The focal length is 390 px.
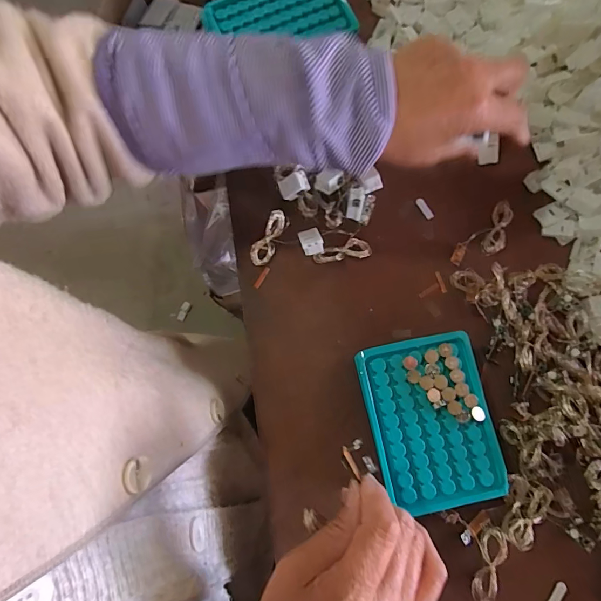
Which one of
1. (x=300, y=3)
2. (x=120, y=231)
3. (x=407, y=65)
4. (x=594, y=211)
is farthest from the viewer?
(x=120, y=231)

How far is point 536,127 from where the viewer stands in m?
0.383

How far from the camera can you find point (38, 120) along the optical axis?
10.05 inches

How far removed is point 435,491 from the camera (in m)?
0.294

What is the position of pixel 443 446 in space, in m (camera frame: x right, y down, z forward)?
(0.116, 0.118, 0.303)

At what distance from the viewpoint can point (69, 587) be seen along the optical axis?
211 millimetres

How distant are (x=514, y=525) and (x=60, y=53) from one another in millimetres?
472

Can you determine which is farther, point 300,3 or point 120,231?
point 120,231

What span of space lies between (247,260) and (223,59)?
0.167 m

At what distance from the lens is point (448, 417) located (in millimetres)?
309

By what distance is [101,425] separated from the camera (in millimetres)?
240

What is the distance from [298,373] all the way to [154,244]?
954mm

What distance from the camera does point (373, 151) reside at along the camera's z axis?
0.279m

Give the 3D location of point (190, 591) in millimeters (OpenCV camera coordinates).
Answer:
(-76, 204, 270)

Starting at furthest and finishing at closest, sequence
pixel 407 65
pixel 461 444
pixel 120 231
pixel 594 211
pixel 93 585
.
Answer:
1. pixel 120 231
2. pixel 594 211
3. pixel 461 444
4. pixel 407 65
5. pixel 93 585

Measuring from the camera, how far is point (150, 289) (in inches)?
45.40

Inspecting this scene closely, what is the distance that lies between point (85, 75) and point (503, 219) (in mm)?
359

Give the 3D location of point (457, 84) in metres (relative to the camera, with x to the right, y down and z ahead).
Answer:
(0.109, -0.148, 0.271)

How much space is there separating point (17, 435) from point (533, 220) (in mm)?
438

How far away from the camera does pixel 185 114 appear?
286mm

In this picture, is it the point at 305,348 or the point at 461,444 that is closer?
the point at 461,444

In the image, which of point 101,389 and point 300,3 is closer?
point 101,389
